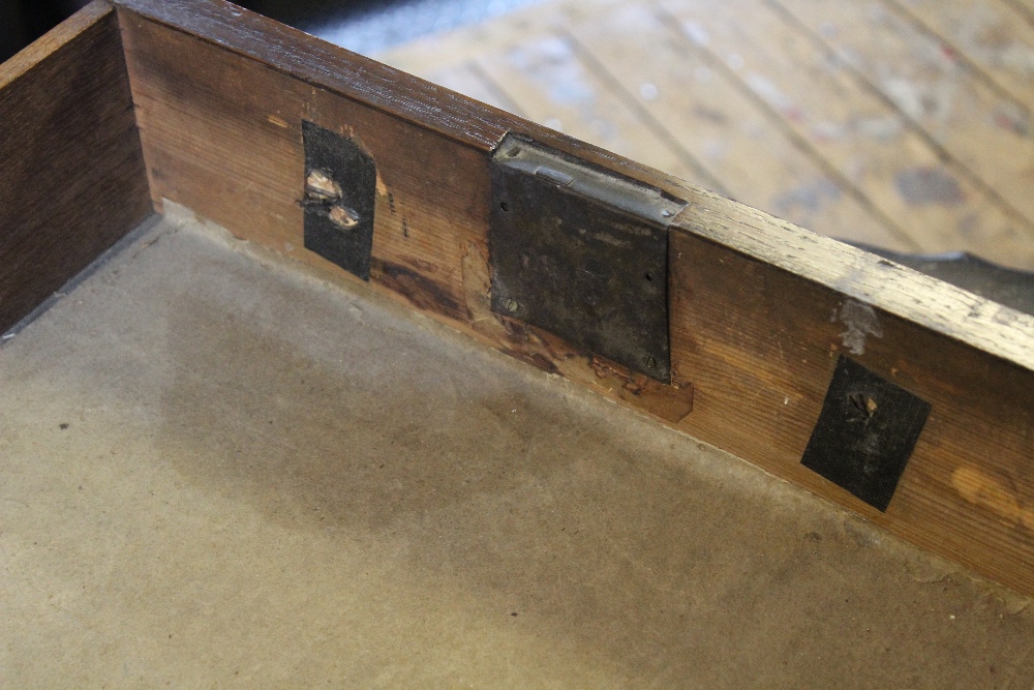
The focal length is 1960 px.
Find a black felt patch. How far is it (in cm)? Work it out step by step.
Pixel: (345, 205)
Edge pixels: (329, 130), (354, 273)
Apparent size = √((354 − 329)² + (273 − 130)²) = 145 px
Actual size ≈ 5.3 cm
Depth = focal length × actual size ÷ apparent size = 1960 × 5.3 ÷ 145 = 71.6 cm
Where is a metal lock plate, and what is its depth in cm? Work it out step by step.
Pixel: (581, 255)
Edge pixels: (500, 143), (670, 379)
Apparent size = √((670 − 500)² + (379 − 143)²) = 291 px
Actual size ≈ 9.9 cm
Depth = focal length × actual size ÷ apparent size = 1960 × 9.9 ÷ 291 = 66.7 cm
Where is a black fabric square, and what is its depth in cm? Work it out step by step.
Pixel: (864, 432)
Edge pixels: (860, 497), (869, 370)
Apparent size = √((869 − 860)² + (497 − 370)²) = 127 px
Actual size ≈ 4.2 cm
Depth = focal length × actual size ÷ apparent size = 1960 × 4.2 ÷ 127 = 64.8 cm
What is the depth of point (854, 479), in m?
0.676
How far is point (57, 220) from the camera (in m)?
0.733
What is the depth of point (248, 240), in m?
0.768
